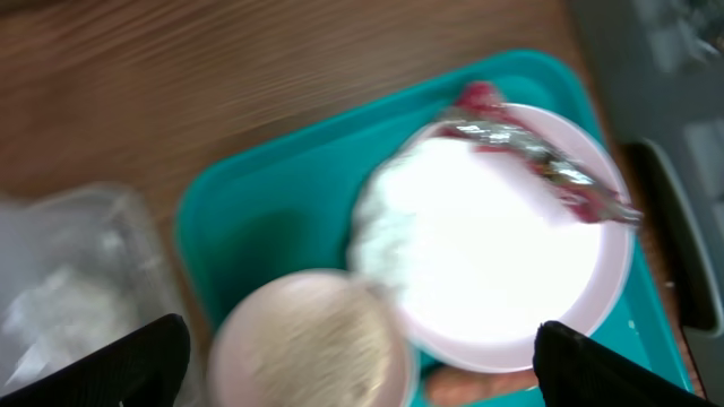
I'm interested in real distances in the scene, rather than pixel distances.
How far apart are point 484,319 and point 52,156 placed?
32.8 cm

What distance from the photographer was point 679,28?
21.7 centimetres

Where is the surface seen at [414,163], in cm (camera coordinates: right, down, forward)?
(3.6, -2.9, 25.9)

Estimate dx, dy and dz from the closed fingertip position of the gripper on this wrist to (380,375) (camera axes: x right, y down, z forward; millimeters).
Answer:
(12, 75, 137)

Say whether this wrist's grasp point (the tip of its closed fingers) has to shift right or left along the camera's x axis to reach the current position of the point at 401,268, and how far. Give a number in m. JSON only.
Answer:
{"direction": "right", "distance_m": 0.028}

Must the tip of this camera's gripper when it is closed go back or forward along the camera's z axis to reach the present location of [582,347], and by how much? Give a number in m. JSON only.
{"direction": "back", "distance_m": 0.019}

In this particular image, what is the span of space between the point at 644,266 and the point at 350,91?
255 millimetres

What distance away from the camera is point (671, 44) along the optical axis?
224 millimetres

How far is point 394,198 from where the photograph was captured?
0.837 ft

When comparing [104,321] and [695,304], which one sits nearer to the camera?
[104,321]

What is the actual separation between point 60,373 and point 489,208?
0.840 ft

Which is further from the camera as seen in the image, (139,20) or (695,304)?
(695,304)

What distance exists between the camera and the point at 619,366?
68 millimetres

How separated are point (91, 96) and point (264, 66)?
0.121 metres

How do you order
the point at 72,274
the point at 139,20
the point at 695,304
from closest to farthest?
1. the point at 72,274
2. the point at 139,20
3. the point at 695,304

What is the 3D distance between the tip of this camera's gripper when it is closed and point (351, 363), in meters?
0.151

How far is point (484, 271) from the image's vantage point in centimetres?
27.2

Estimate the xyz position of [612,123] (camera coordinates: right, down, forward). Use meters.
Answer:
(0.193, -0.063, 0.282)

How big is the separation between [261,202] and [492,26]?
0.216 m

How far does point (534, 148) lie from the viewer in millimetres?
241

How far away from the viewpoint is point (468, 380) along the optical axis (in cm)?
25.0

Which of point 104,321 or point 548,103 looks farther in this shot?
point 548,103

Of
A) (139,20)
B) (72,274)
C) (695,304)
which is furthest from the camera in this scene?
(695,304)

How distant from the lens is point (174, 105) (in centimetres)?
25.8

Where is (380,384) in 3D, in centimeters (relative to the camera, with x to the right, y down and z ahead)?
(1.1, 11.5, 23.3)

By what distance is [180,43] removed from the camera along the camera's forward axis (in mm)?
258

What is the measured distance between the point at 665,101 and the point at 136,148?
1.180ft
